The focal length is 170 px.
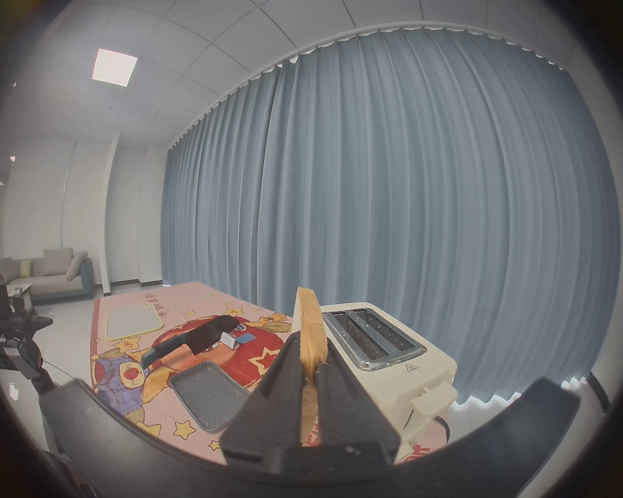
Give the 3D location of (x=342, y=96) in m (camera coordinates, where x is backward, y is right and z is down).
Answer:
(-0.909, 0.214, -1.054)

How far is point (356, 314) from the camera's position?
27.6 centimetres

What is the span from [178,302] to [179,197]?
7.988 ft

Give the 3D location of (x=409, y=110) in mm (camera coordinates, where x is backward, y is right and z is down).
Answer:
(-735, 579, -826)

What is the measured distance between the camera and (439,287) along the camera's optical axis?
74.5 centimetres

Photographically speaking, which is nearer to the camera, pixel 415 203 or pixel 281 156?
pixel 415 203

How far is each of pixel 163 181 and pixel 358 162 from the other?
12.800 feet

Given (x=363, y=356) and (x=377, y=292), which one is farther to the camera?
(x=377, y=292)

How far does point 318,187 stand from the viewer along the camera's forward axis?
3.450ft

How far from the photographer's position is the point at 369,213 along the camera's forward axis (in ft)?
2.902

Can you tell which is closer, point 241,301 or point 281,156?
point 241,301

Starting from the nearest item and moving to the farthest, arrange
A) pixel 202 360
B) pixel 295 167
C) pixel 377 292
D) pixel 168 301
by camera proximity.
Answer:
pixel 202 360
pixel 168 301
pixel 377 292
pixel 295 167

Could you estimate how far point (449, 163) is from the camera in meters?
0.677

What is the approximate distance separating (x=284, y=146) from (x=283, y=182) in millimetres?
337

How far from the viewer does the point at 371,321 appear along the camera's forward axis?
24.8 cm

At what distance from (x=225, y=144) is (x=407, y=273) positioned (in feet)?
6.719

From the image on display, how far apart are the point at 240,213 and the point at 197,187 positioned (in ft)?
3.511

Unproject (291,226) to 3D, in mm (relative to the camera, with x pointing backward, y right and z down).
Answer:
(-1182, -140, -161)

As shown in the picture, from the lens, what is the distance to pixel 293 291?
47.44 inches

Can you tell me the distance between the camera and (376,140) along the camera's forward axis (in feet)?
2.799

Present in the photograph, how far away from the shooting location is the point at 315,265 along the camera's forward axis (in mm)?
1084

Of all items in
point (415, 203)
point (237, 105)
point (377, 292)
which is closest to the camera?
point (415, 203)

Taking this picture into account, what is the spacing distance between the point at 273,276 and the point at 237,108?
188.8 centimetres
